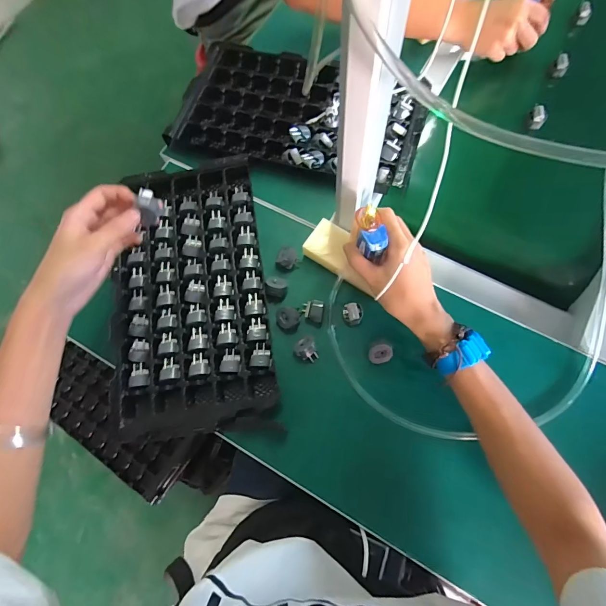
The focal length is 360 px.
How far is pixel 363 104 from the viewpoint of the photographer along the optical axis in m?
0.29

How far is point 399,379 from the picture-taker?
42.9 cm

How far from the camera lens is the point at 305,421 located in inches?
17.22

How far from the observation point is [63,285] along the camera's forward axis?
0.33 m

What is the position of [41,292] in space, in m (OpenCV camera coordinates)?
(-0.232, -0.009, 0.319)

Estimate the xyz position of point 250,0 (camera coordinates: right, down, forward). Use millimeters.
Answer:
(-114, -661, 788)

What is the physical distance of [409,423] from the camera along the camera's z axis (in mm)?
417

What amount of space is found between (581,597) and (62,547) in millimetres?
1341

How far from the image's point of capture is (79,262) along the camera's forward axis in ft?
1.10

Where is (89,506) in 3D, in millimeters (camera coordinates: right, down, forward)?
(-668, 638, 1127)

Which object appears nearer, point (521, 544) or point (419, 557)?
point (521, 544)

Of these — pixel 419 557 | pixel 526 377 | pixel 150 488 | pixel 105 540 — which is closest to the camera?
pixel 419 557

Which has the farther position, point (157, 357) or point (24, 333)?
point (157, 357)

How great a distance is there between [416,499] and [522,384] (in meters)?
0.18

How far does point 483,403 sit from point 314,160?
0.37 metres

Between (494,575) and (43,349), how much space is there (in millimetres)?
475

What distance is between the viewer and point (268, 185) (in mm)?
565

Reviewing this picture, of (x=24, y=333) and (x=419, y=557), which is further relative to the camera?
(x=419, y=557)

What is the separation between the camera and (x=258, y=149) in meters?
0.53

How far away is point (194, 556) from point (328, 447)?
238mm

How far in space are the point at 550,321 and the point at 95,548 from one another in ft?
4.38

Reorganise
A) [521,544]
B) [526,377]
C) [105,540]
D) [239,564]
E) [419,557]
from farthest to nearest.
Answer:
[105,540], [526,377], [419,557], [521,544], [239,564]

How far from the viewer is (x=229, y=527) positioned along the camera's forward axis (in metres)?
0.48
